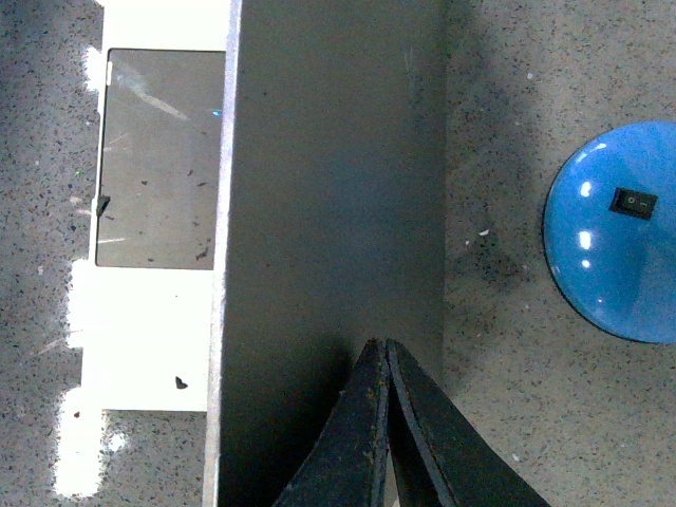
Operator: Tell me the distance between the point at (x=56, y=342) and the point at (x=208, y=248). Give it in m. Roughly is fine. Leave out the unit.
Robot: 0.11
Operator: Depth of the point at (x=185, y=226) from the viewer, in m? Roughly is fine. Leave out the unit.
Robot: 0.26
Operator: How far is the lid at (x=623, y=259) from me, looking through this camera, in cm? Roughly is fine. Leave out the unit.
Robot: 25
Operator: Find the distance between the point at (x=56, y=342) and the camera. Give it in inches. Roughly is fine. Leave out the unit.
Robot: 10
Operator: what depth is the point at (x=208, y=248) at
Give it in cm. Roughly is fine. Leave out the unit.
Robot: 26
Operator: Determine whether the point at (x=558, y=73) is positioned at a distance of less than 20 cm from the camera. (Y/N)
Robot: N
